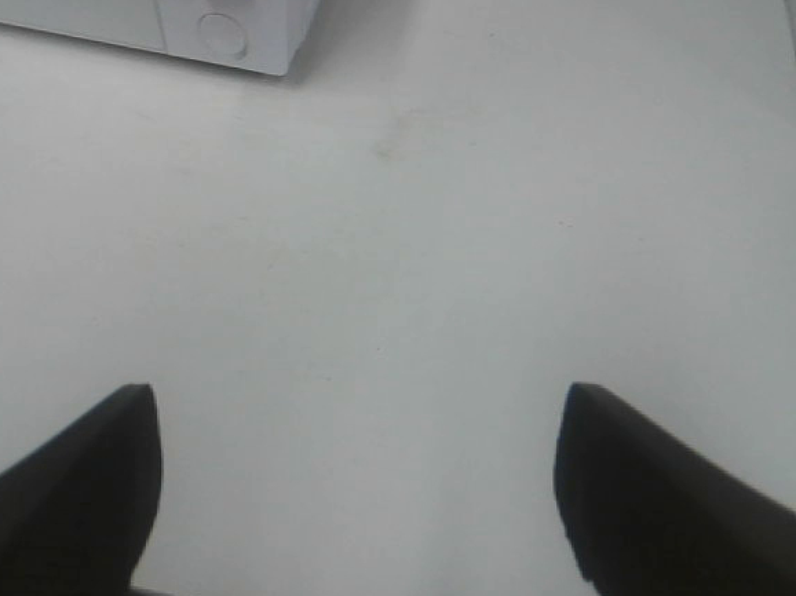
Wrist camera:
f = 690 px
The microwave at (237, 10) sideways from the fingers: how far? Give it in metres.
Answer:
left 0.070 m
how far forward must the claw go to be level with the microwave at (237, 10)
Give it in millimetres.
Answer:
about 383 mm
